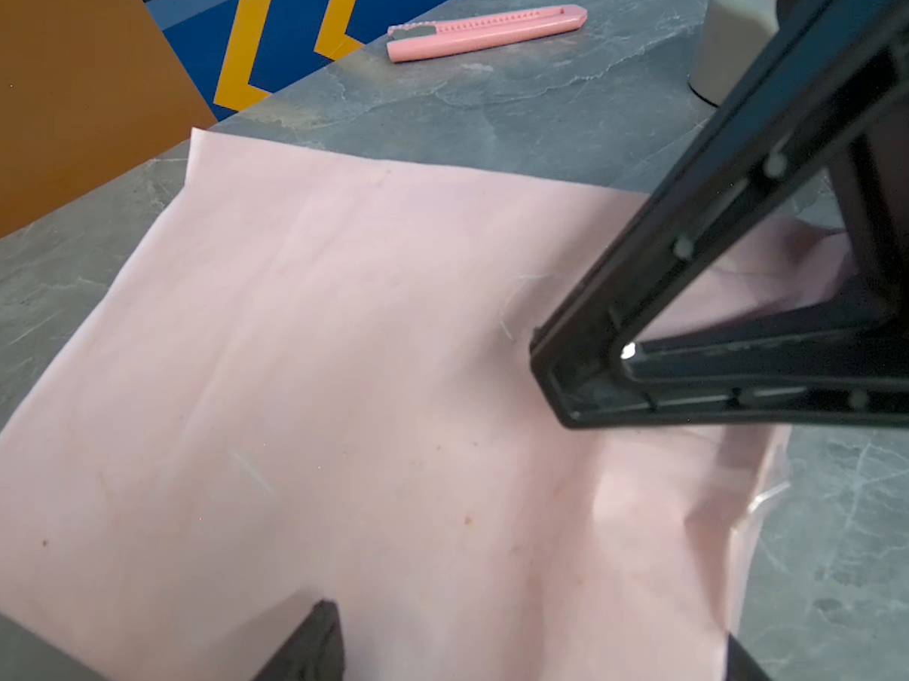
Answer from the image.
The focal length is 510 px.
The paper @ column 285, row 434 is the target; the vertical direction the pink cutter needs to travel in the image is down.
depth from camera, the paper @ column 285, row 434 vs the pink cutter: closer
Looking at the paper @ column 285, row 434, you'd find the gripper off to the right in this shot.
To line up with the pink cutter, the gripper should sidestep left.
